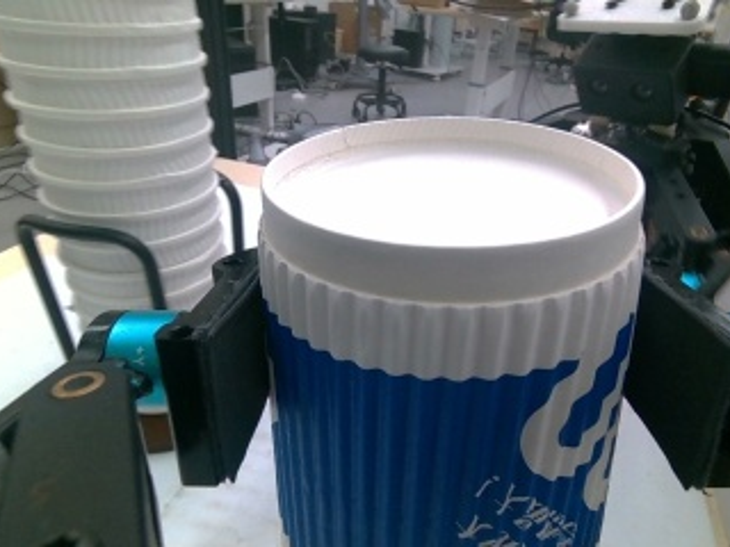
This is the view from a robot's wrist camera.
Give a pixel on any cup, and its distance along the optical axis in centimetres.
448,206, 7.8 cm

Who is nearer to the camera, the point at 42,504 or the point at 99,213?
the point at 42,504

